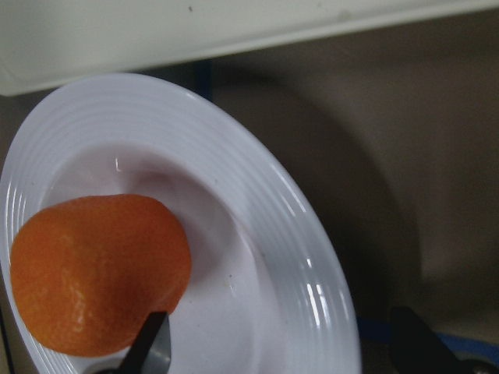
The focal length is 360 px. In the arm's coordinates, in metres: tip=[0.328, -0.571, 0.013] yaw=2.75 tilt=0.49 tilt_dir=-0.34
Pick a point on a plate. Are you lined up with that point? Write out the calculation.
Plate: pixel (263, 307)
Spot straight below the gripper: (277, 317)
Gap right in the image: about -0.008 m
Gap up in the image: about 0.002 m
Image right, in the arm's axes = (cos(yaw), sin(yaw)) = (cos(2.75), sin(2.75)) = (-0.924, 0.382)
Image up, in the arm's axes = (-sin(yaw), cos(yaw)) = (-0.382, -0.924)
Move = gap right * image right + gap up * image up = -0.008 * (-0.924, 0.382) + 0.002 * (-0.382, -0.924) = (0.007, -0.005) m
New position = tip + move = (0.328, -0.571) + (0.007, -0.005) = (0.335, -0.576) m
Distance to move = sqrt(0.007^2 + (-0.005)^2) = 0.009 m
Lined up (within 0.02 m)? 0.009 < 0.02, so yes
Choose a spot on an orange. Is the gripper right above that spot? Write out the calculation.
Orange: pixel (99, 262)
Spot straight below the gripper: (277, 317)
Gap right in the image: about -0.051 m
Gap up in the image: about 0.034 m
Image right, in the arm's axes = (cos(yaw), sin(yaw)) = (cos(2.75), sin(2.75)) = (-0.924, 0.382)
Image up, in the arm's axes = (-sin(yaw), cos(yaw)) = (-0.382, -0.924)
Move = gap right * image right + gap up * image up = -0.051 * (-0.924, 0.382) + 0.034 * (-0.382, -0.924) = (0.034, -0.051) m
New position = tip + move = (0.328, -0.571) + (0.034, -0.051) = (0.362, -0.622) m
Distance to move = sqrt(0.034^2 + (-0.051)^2) = 0.061 m
Lined up (within 0.02 m)? 0.061 >= 0.02, so no
